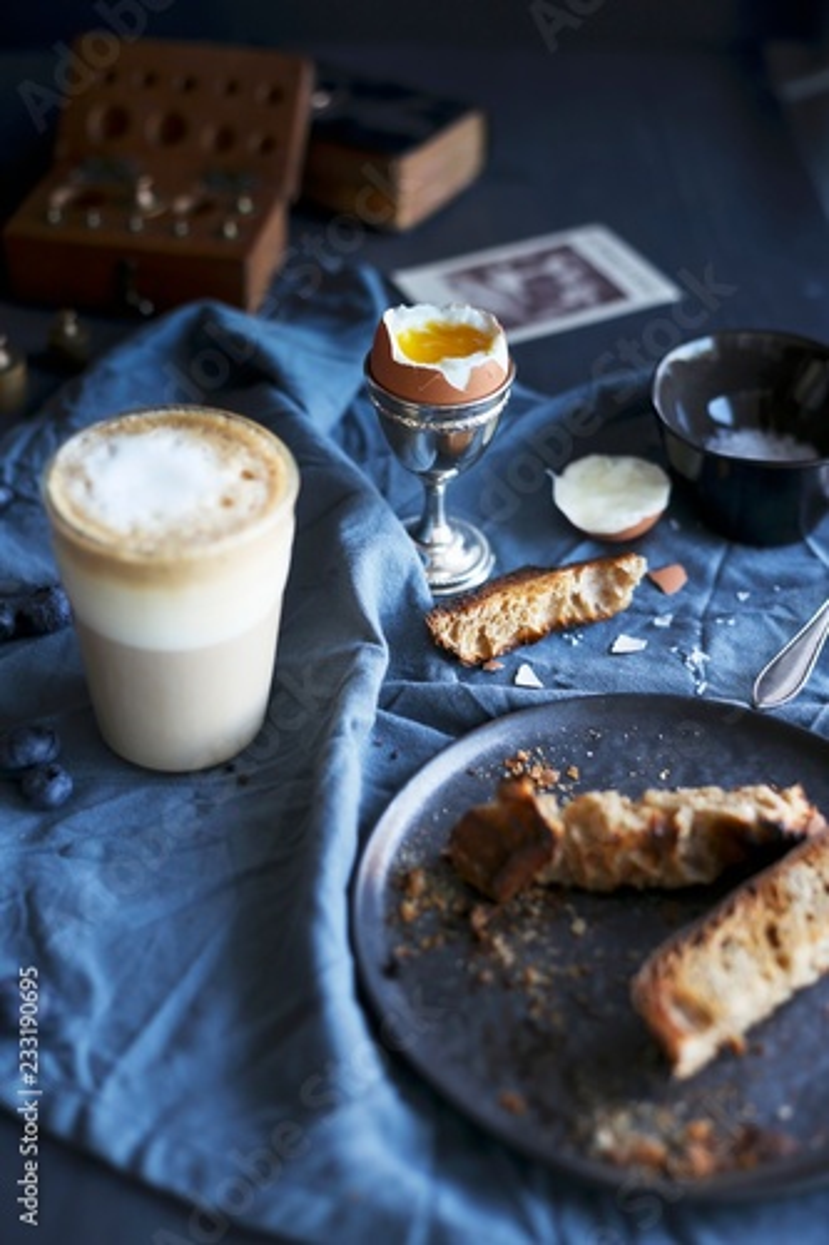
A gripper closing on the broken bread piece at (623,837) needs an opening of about 1 inch.
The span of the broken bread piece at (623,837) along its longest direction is 4 inches.
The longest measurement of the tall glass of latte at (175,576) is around 4 inches.
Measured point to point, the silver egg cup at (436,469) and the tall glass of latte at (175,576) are 6 inches apart.
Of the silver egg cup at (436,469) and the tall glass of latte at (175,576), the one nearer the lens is the tall glass of latte.
